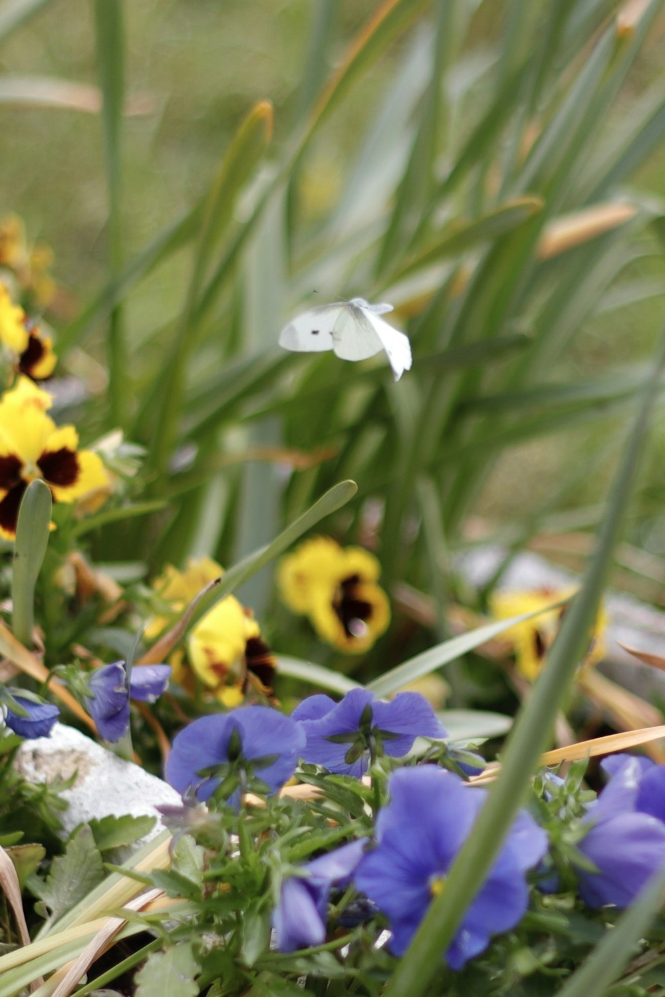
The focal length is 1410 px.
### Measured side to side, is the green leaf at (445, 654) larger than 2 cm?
No.

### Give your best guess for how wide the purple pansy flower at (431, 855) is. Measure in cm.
5.5

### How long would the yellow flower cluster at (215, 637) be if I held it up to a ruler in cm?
6.6

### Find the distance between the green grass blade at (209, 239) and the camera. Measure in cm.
69.5

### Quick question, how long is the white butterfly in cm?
4.1

